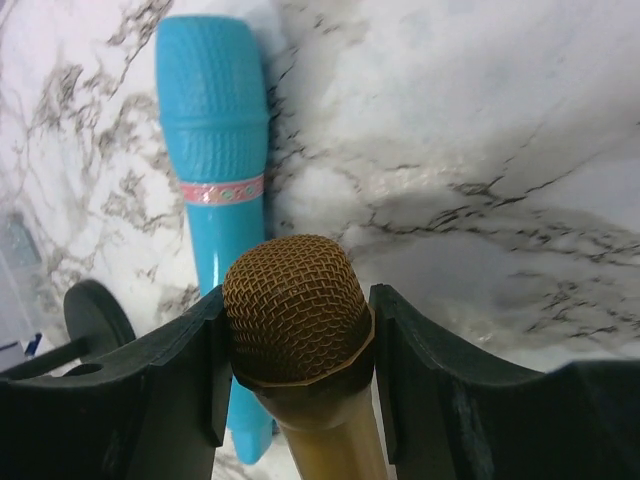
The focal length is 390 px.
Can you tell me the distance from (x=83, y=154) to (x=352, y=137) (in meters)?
0.24

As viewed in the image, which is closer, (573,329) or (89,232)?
(573,329)

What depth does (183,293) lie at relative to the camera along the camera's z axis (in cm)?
26.4

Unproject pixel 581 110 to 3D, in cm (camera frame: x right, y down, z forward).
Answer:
(7.4, -3.8, 11.1)

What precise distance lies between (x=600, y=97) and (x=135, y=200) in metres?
0.26

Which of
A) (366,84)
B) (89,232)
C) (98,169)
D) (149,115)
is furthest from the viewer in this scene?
(89,232)

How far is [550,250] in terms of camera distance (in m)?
0.13

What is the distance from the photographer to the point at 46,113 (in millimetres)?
314

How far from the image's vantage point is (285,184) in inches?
7.24

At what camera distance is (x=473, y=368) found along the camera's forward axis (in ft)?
0.23

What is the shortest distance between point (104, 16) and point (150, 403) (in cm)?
25.1

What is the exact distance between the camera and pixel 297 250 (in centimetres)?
12.8

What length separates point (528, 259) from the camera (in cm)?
13.0

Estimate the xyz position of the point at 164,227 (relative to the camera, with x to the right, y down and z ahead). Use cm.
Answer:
(-10.4, -1.0, 25.6)

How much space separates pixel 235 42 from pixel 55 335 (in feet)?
1.52

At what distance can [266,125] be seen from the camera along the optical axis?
6.51 inches

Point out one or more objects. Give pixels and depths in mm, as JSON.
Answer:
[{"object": "blue microphone", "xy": [213, 170], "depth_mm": 156}]

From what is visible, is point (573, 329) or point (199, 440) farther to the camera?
point (573, 329)
